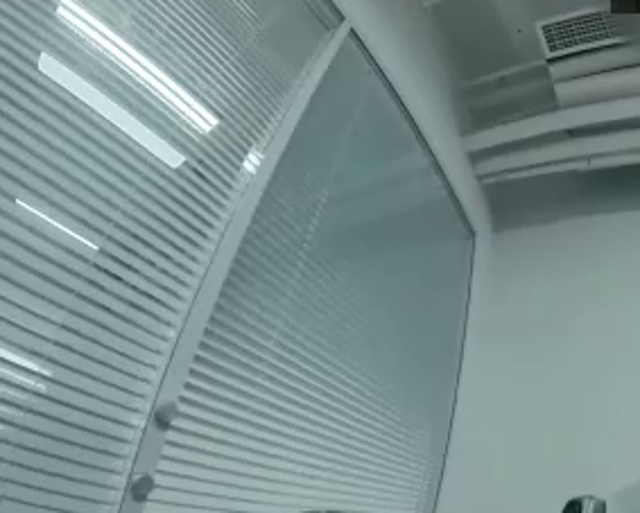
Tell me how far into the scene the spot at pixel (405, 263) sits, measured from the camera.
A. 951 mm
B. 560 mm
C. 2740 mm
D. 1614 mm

A

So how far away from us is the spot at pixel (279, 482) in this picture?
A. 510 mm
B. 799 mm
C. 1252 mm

A

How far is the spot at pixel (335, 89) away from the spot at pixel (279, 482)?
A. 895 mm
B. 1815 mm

A

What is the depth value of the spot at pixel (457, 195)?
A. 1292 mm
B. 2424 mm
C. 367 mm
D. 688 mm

A

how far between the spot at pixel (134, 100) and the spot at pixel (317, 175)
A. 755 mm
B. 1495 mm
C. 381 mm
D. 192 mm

C

